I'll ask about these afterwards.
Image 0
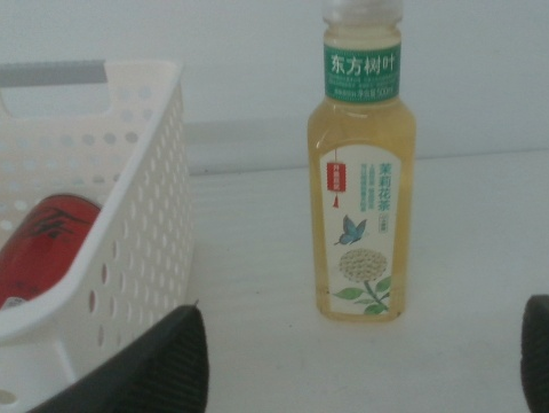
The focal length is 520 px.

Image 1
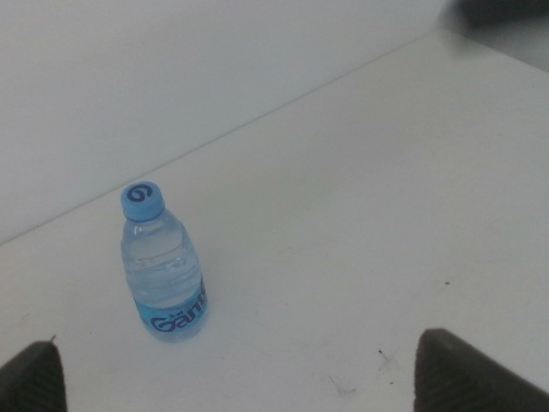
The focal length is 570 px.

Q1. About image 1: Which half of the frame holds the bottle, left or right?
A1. Left.

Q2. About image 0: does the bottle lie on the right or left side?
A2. Right.

